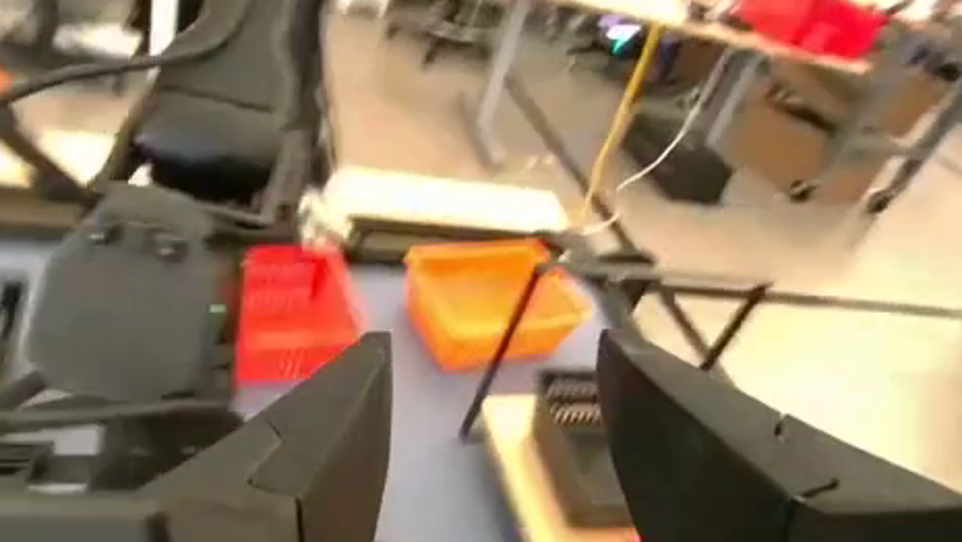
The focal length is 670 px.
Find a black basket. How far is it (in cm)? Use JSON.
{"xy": [565, 420], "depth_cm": 47.5}
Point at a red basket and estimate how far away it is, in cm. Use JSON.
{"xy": [309, 300], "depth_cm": 61.1}
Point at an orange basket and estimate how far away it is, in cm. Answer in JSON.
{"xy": [470, 278], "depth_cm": 68.7}
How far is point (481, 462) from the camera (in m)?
0.522
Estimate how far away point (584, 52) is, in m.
4.201
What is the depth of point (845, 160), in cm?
320.5
